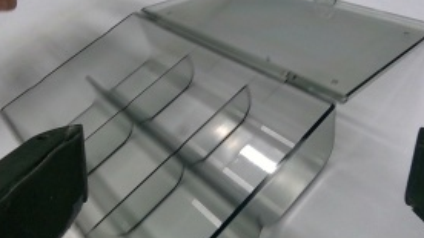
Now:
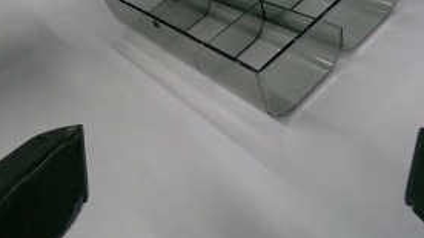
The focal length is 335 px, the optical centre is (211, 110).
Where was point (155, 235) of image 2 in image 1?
out of view
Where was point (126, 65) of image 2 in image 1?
hidden
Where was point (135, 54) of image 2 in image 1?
hidden
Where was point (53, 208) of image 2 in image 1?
on the gripper
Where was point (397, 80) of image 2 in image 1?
out of view
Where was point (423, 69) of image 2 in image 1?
out of view
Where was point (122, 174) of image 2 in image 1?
out of view
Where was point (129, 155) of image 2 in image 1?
out of view
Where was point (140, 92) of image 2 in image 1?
out of view
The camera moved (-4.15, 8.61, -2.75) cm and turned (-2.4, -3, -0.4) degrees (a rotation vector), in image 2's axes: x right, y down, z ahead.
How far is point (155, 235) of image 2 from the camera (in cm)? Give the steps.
In image 1: out of view, so can't triangulate
Depth by eye ≈ 16.7 cm
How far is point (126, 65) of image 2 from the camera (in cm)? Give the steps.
In image 1: hidden, so can't triangulate
Depth by eye ≈ 26.4 cm
